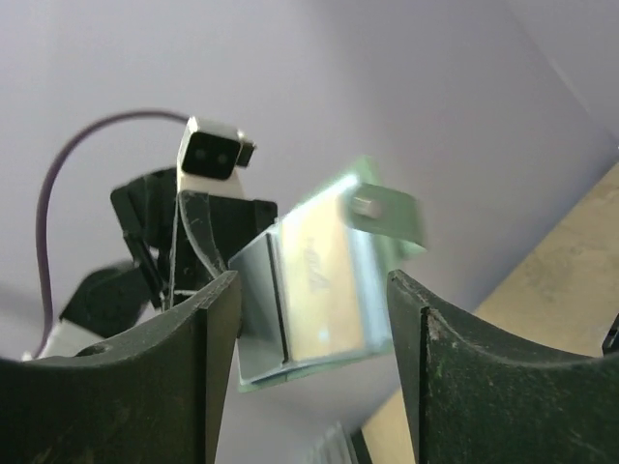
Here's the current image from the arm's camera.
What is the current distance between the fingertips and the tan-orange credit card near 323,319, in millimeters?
Looks like 58 mm.
